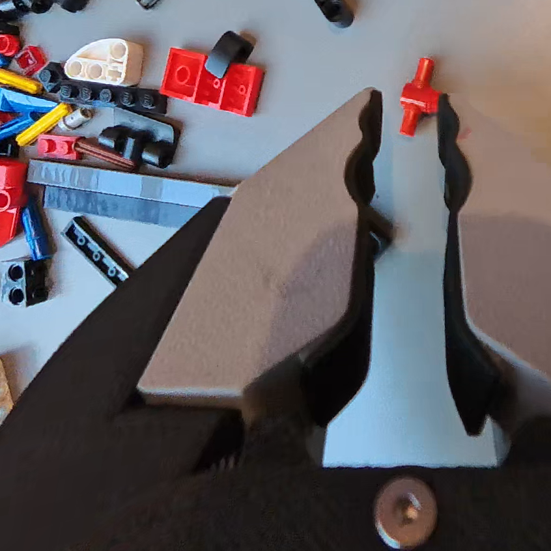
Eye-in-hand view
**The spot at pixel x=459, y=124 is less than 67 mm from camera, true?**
no

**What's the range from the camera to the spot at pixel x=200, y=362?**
77 mm

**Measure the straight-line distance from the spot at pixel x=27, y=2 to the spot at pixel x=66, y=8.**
15 mm

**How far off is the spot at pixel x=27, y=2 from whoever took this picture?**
194 mm

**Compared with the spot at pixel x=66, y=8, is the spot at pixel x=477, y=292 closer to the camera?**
yes

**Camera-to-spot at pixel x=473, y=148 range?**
98 mm

